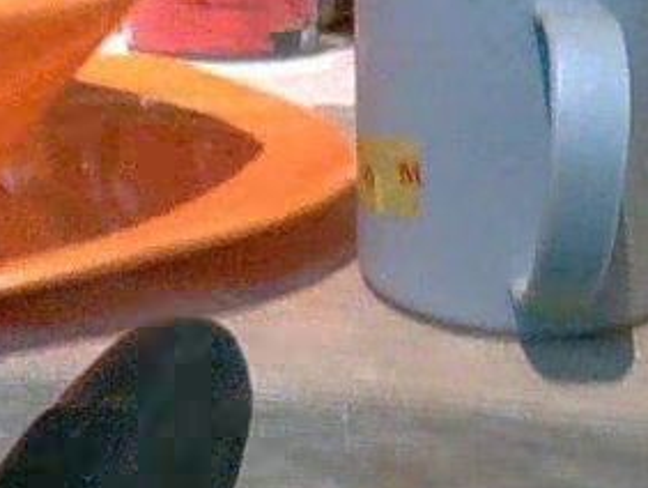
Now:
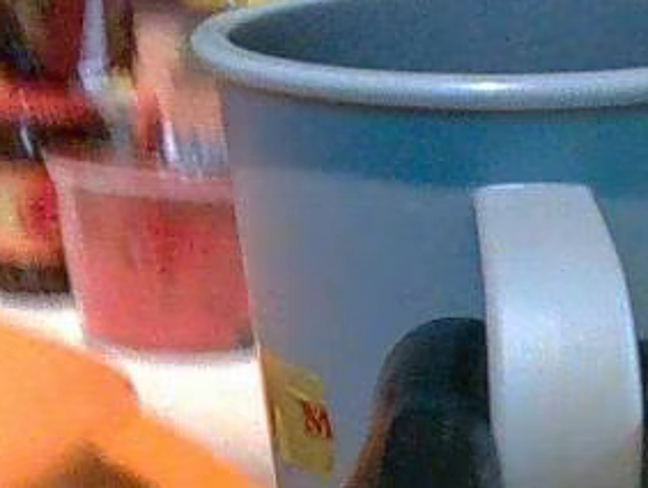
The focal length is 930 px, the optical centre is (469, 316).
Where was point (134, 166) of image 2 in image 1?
out of view
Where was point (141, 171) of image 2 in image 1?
out of view
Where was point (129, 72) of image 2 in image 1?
out of view
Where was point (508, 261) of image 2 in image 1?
moved
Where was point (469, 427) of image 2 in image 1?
on the gripper
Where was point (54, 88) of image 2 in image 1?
out of view
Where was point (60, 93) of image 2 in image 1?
out of view
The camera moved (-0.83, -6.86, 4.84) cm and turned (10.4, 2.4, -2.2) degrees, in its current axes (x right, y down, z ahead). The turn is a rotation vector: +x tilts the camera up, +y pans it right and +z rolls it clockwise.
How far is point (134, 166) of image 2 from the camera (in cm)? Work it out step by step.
In image 1: out of view, so can't triangulate
Estimated depth ≈ 41.8 cm
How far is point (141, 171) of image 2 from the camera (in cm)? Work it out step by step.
In image 1: out of view, so can't triangulate
Estimated depth ≈ 41.0 cm
